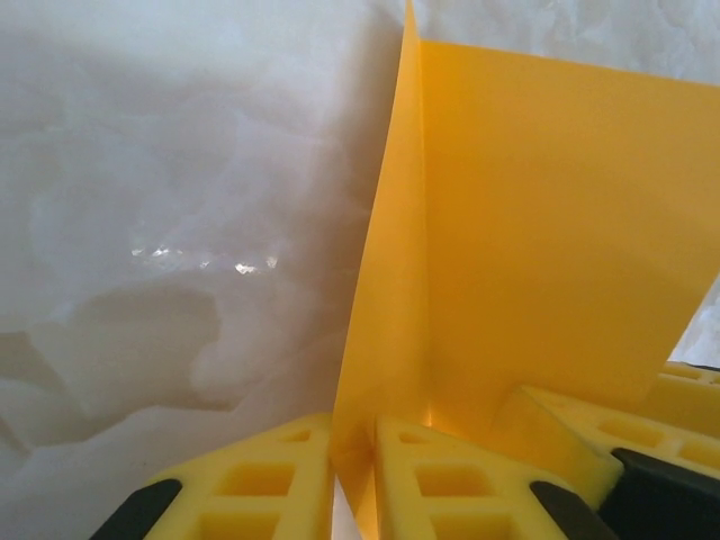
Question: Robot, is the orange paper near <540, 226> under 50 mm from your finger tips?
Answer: No.

